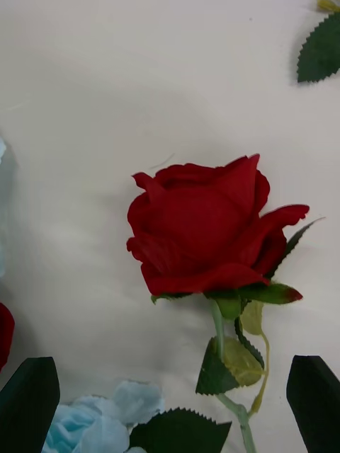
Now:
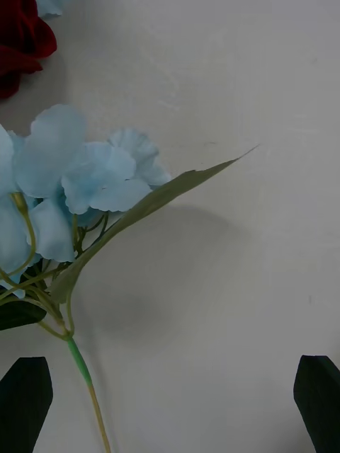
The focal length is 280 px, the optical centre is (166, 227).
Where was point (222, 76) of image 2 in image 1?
hidden
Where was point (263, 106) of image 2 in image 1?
hidden
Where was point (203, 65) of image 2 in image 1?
hidden
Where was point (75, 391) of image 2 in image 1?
out of view
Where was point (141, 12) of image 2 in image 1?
[78, 249]
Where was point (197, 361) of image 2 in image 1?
out of view
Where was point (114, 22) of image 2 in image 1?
[56, 266]
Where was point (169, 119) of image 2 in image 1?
[140, 340]
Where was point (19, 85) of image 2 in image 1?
out of view
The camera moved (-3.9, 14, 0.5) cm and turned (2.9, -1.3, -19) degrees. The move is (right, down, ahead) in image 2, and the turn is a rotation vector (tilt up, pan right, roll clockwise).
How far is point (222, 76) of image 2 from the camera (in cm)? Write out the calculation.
In image 1: hidden, so can't triangulate
Depth ≈ 17.1 cm
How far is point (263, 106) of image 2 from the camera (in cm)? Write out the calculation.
In image 1: hidden, so can't triangulate
Depth ≈ 17.0 cm
